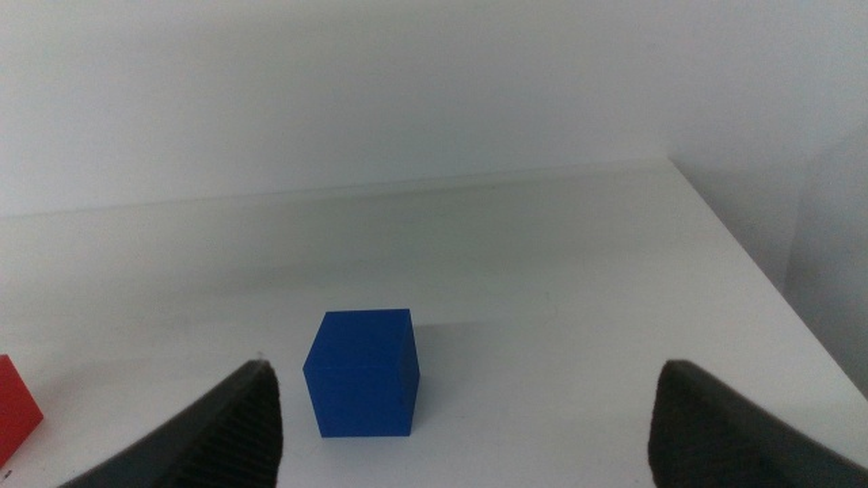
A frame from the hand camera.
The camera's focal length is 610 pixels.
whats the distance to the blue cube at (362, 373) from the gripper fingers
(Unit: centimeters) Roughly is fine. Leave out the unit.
20
